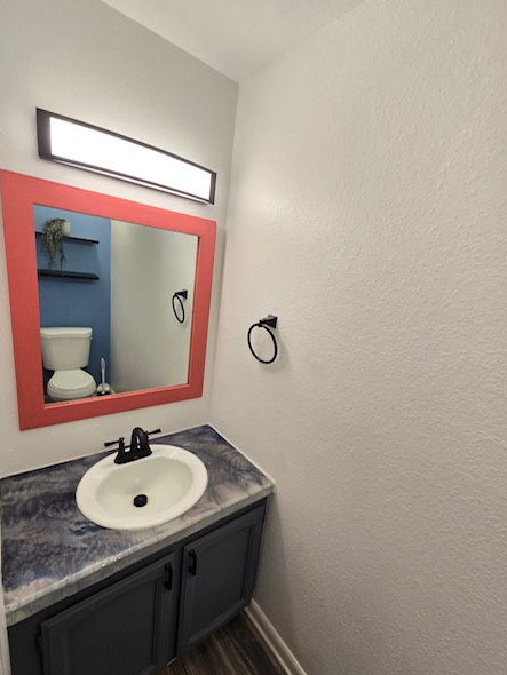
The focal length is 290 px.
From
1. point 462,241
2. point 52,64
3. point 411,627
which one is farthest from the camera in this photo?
point 52,64

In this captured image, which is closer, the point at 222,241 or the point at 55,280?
the point at 55,280

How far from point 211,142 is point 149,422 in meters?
1.31

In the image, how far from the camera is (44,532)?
2.97 ft

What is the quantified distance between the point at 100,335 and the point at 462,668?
1538 mm

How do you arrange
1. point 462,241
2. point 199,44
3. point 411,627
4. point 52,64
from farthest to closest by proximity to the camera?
point 199,44, point 52,64, point 411,627, point 462,241

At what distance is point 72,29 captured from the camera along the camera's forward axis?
0.96 m

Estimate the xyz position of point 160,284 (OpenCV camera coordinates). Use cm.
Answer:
(-43, -24, 136)

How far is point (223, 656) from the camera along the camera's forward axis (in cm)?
126

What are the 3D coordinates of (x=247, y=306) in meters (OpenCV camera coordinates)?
(-0.02, -0.14, 1.31)

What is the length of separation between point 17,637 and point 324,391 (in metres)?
1.08

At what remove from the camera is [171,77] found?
115 centimetres

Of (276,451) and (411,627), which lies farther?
(276,451)

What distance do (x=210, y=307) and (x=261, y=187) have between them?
589 millimetres

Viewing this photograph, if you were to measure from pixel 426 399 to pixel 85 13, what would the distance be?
1575 millimetres

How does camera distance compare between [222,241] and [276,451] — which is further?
[222,241]

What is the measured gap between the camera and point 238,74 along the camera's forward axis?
1254mm

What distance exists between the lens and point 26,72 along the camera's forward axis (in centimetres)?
91

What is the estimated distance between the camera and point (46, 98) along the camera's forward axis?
3.12 feet

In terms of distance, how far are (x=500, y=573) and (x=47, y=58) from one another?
6.10 ft

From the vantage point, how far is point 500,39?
0.61 m

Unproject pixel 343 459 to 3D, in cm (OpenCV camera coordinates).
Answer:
(30, 41, 96)

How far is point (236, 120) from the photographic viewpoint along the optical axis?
52.2 inches
